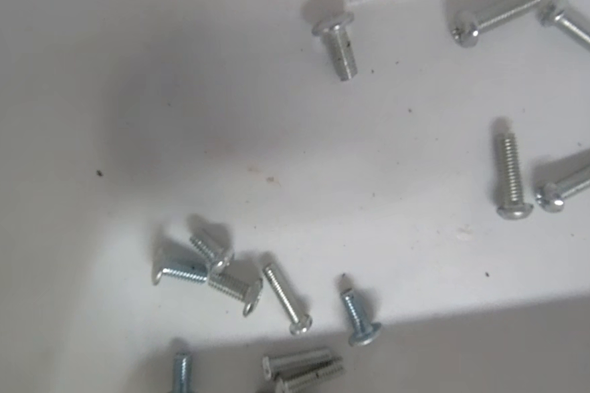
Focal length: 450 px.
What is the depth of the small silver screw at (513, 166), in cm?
12.0
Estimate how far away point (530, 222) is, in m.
0.134
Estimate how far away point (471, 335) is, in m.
0.142
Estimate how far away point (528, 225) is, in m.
0.135
